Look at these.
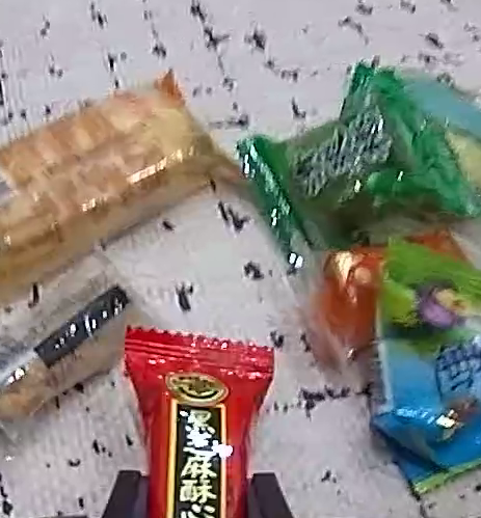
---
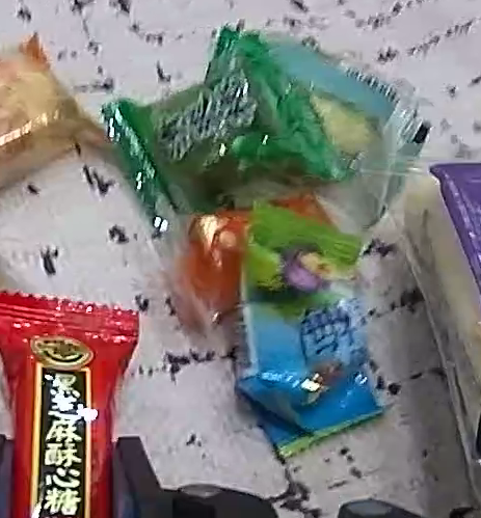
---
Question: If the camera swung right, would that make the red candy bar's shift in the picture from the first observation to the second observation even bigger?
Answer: Yes

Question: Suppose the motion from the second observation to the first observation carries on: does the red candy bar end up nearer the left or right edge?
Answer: Right

